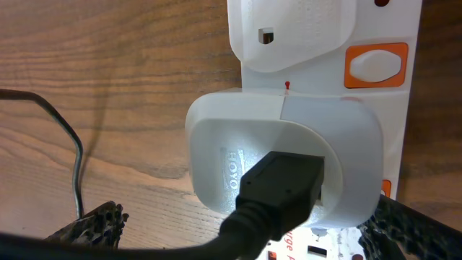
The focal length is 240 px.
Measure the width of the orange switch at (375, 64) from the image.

Roughly 0.015 m.

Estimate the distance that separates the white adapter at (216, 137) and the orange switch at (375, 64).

Roughly 0.063 m.

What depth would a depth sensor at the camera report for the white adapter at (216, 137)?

Roughly 0.082 m.

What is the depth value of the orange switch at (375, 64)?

Roughly 0.085 m.

